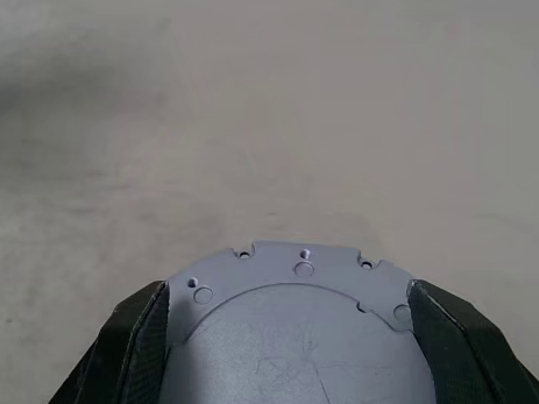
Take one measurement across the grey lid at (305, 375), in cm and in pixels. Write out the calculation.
True span ≈ 5.2 cm
Edge pixels: (165, 375), (430, 375)
Span in pixels = 430 − 165 = 265 px
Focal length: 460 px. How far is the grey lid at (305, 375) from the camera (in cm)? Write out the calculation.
Depth = focal length × true span / span in pixels = 460 × 5.2 / 265 = 9.0 cm
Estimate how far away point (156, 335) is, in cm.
9.1
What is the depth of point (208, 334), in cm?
9.8
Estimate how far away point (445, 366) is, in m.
0.083
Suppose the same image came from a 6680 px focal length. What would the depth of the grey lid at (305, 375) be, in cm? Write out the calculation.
Depth = focal length × true span / span in pixels = 6680 × 5.2 / 265 = 131.1 cm
